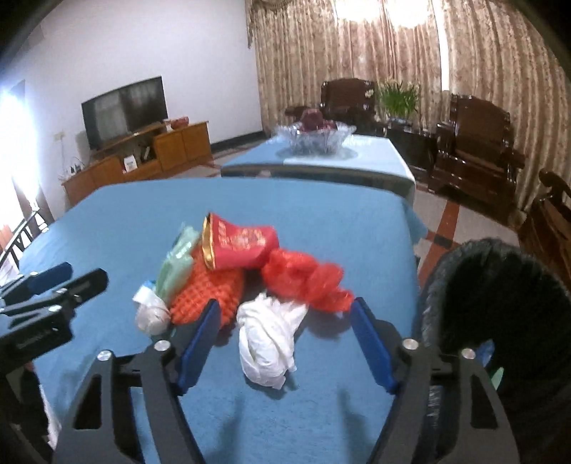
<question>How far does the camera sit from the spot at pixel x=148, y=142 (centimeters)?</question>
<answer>223.7 cm</answer>
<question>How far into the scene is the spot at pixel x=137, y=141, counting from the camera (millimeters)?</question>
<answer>2110 mm</answer>
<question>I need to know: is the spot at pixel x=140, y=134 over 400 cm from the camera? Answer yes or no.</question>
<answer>no</answer>
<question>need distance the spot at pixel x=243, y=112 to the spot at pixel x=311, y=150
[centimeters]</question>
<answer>333.7 cm</answer>
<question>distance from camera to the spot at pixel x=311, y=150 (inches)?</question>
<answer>24.4 in</answer>
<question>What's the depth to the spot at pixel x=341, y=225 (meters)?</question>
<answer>0.318 m</answer>
